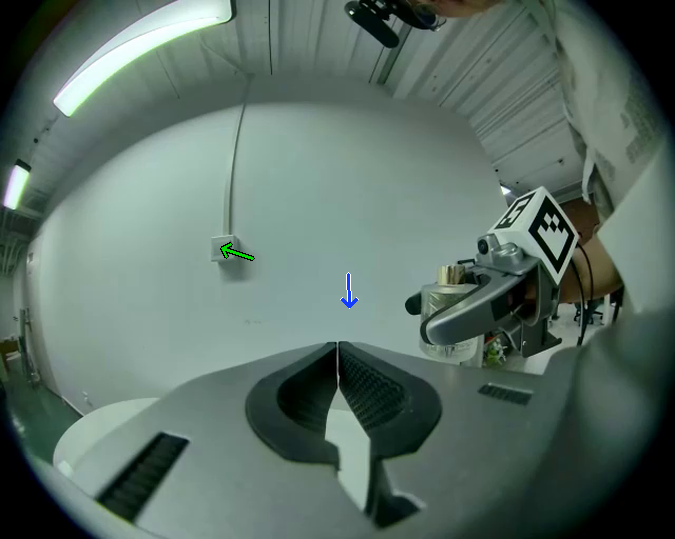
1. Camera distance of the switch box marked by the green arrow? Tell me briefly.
It's roughly 0.471 m from the lens.
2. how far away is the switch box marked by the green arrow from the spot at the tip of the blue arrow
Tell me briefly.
approx 0.494 m
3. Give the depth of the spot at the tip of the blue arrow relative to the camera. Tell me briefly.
Roughly 0.577 m from the viewpoint.
